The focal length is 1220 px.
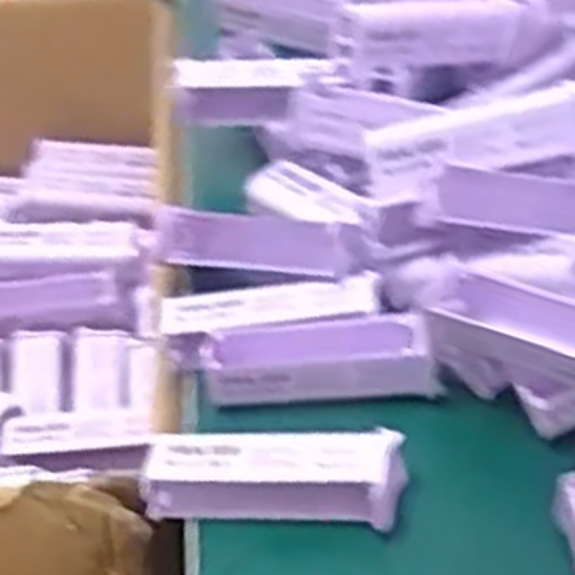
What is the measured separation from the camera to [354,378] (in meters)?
0.528

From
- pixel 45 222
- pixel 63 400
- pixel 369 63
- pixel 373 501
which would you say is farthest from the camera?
pixel 45 222

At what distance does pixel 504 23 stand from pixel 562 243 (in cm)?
18.5

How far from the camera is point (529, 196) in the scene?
1.806ft

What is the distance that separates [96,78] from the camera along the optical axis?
0.892 meters

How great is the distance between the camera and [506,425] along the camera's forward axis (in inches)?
20.78

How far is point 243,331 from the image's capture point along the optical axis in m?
0.550

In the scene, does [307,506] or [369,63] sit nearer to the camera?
[307,506]

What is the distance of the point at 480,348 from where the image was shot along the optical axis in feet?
1.680

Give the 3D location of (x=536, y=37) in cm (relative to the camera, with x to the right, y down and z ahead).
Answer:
(13.5, -13.5, 67.6)

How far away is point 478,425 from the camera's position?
52.8 centimetres

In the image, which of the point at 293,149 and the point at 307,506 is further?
the point at 293,149

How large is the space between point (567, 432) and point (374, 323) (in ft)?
0.315

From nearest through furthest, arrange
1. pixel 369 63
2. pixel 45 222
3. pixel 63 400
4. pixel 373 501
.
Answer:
pixel 373 501, pixel 369 63, pixel 63 400, pixel 45 222

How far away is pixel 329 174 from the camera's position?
629 millimetres

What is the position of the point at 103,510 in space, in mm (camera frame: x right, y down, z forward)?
(-77, 93, 503)

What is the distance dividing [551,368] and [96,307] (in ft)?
1.135

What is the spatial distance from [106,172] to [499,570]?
1.541ft

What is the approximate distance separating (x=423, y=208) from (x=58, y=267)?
311 mm

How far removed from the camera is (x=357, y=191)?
2.043 feet

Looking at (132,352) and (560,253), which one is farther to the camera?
(132,352)

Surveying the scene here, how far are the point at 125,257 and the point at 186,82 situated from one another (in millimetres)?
155

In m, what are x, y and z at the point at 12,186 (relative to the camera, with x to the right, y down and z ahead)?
(-0.194, -0.071, 0.871)
